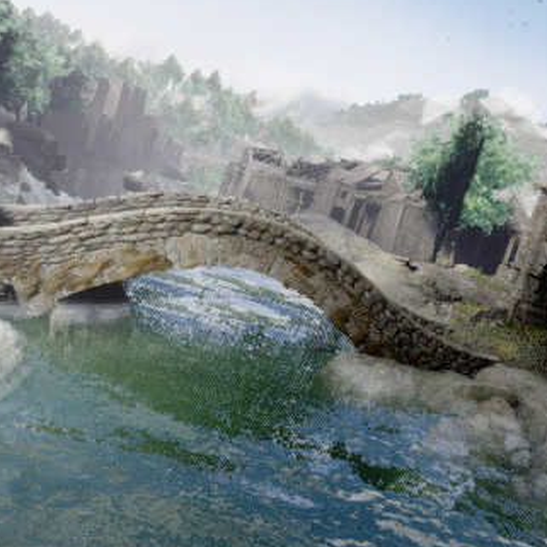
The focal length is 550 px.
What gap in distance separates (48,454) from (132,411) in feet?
7.87

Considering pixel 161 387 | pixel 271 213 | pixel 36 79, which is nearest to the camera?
pixel 161 387

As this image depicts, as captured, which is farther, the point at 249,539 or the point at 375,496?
the point at 375,496

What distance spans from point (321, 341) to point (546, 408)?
27.3ft

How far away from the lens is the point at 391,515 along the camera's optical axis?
40.7 ft

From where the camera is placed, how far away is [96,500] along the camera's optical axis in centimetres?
1138

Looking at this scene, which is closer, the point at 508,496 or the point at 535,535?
the point at 535,535

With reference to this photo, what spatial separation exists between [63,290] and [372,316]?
30.6 feet

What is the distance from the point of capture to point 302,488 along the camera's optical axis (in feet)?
42.6

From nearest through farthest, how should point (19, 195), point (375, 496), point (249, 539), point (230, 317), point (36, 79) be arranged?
point (249, 539)
point (375, 496)
point (230, 317)
point (19, 195)
point (36, 79)

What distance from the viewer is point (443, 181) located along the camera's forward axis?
43.1m

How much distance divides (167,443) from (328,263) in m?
7.11

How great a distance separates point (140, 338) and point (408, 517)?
10.5 m

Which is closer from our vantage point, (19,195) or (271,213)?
(271,213)

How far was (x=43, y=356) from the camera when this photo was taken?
15.5 m

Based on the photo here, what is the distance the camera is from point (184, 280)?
28.6 metres

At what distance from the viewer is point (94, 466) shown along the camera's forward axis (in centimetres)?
1229

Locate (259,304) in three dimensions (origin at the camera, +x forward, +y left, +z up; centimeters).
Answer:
(2722, 45, -137)

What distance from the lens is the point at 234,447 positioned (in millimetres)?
14146

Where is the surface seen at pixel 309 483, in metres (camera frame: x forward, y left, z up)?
(13.19, -0.94, -4.73)

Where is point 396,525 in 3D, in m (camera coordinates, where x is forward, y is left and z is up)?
(12.09, -2.72, -5.34)

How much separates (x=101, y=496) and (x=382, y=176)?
183 feet

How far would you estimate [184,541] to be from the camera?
10.8 meters
